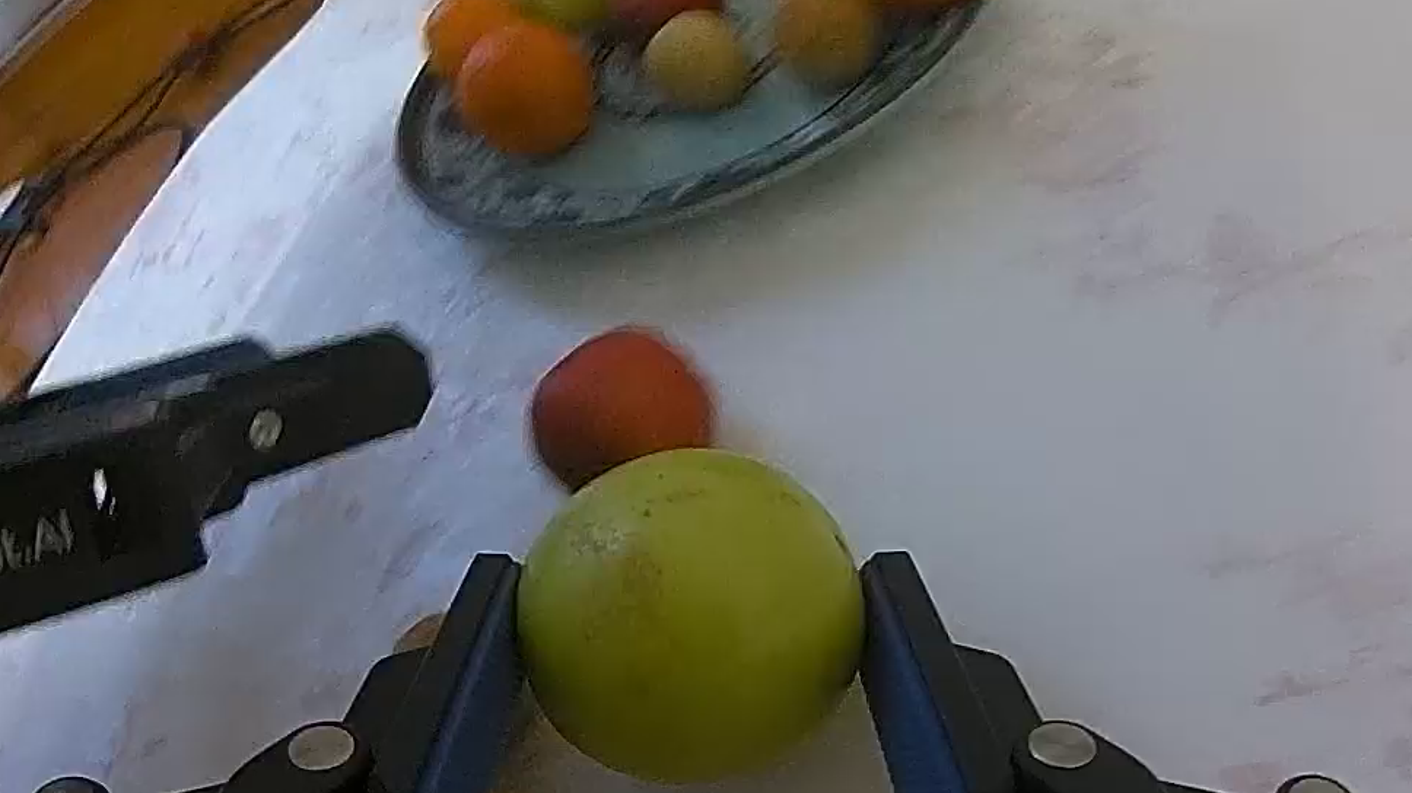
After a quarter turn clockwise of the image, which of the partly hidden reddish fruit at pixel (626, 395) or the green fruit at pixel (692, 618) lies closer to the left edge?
the green fruit
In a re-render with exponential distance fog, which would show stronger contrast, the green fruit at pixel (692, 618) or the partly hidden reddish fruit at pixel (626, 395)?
the green fruit
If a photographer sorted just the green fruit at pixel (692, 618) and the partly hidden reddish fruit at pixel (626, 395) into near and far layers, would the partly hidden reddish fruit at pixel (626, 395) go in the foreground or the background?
the background
